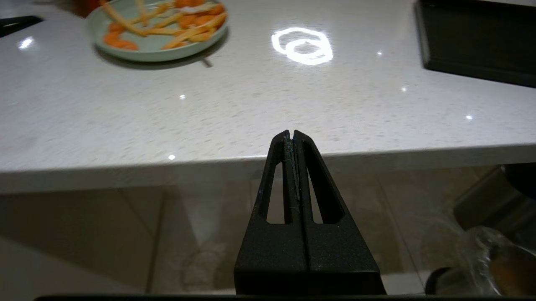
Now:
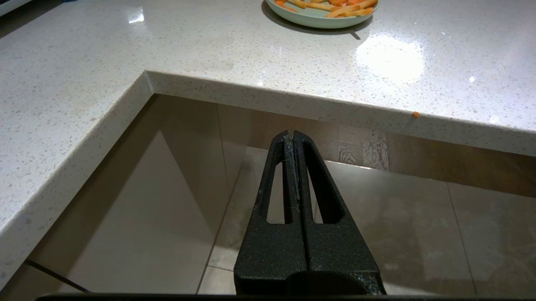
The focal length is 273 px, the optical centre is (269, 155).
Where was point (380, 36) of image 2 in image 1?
[237, 59]
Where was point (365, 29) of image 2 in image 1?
[219, 51]
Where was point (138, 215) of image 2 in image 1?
out of view
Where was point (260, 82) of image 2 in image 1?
[72, 159]
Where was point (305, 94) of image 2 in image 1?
[132, 164]
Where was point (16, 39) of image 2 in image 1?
out of view
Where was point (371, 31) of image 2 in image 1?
[226, 53]
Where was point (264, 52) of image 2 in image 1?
[85, 110]
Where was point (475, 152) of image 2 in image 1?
hidden
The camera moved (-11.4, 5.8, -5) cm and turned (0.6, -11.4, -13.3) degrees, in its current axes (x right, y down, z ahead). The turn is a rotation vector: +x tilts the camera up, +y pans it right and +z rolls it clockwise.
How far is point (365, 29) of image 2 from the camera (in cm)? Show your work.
In image 1: (219, 51)
Lens distortion: small
With the camera's turn undone = (219, 51) rotated by (-0.6, 11.4, 13.3) degrees = (298, 53)
Parallax in x = 298 − 365 = -67 px
Pixels from centre = 298 − 269 = 29 px
Depth = (focal length × move right − pixels from centre × move ahead) / parallax = (273 × (-11.4) − 29 × (-5)) / (-67) = (-3112.2 − (-145)) / (-67) = -2967.2 / (-67) = 44.3 cm
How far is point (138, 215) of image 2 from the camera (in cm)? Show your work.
In image 1: out of view, so can't triangulate
Depth ≈ 41.0 cm
